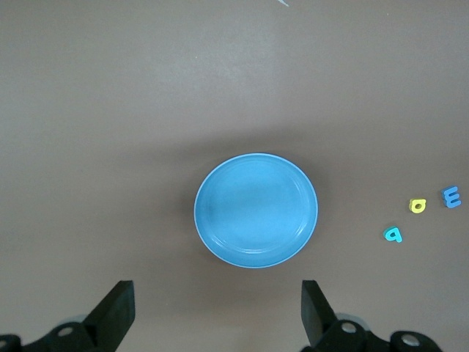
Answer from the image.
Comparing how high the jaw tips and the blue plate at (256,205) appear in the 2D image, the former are lower.
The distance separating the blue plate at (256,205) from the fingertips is 0.310 meters.
